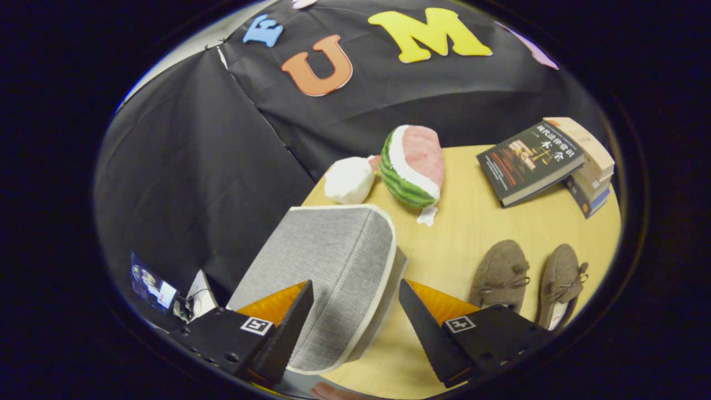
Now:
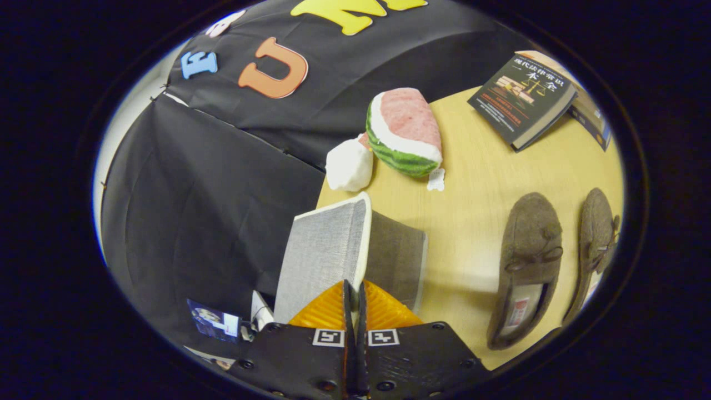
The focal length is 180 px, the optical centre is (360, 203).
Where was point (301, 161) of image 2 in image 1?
[297, 162]
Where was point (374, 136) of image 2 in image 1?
[388, 161]
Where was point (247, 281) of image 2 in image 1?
[196, 258]
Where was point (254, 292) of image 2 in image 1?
[200, 271]
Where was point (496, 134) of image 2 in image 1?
[491, 189]
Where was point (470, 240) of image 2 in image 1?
[443, 272]
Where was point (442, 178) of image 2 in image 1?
[433, 215]
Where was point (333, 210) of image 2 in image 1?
[343, 210]
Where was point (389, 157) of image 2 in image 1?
[396, 183]
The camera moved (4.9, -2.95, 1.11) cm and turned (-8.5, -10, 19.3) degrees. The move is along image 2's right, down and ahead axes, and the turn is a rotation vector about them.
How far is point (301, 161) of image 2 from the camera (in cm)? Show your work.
In image 1: (297, 162)
Lens distortion: too large to triangulate
Depth by eye ~ 100.2 cm
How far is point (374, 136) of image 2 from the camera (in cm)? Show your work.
In image 1: (388, 161)
Lens distortion: too large to triangulate
Depth by eye ~ 33.9 cm
